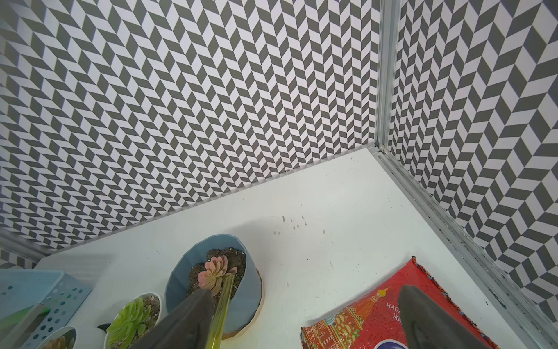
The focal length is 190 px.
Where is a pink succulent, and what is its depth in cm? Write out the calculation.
Position in the image: (210, 278)
Edge pixels: (204, 264), (222, 280)
Apparent span = sqrt((222 - 204)**2 + (280 - 264)**2) = 24 px
Real span ~ 3.8 cm
Distance from the camera = focal length * real span / apparent span = 190 * 3.8 / 24 = 30.1 cm
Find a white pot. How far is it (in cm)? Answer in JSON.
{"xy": [150, 293], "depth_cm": 34.6}
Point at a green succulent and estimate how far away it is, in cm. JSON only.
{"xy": [128, 324], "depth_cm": 30.6}
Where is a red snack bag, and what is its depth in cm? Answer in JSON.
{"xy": [365, 326], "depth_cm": 28.8}
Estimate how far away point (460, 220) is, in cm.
42.7
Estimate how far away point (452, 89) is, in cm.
36.9
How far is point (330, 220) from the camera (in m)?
0.473
